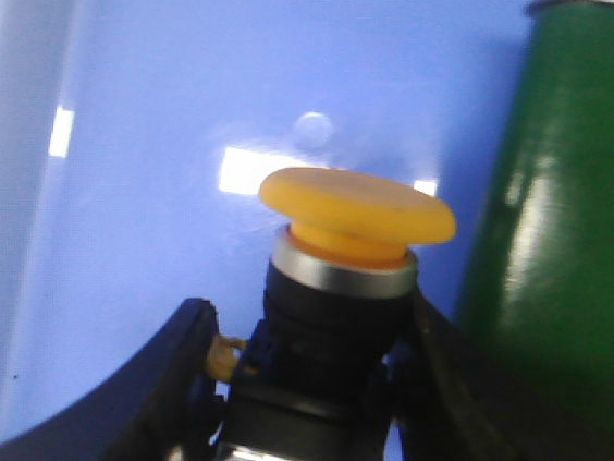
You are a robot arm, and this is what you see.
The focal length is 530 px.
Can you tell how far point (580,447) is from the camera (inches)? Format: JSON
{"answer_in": 2.7}

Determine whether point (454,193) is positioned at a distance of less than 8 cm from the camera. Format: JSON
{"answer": false}

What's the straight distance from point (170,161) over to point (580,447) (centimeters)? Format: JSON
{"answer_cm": 18.7}

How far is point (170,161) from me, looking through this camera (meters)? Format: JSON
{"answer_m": 0.222}

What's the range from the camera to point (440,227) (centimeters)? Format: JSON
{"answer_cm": 11.3}

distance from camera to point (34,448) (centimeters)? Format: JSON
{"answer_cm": 6.9}

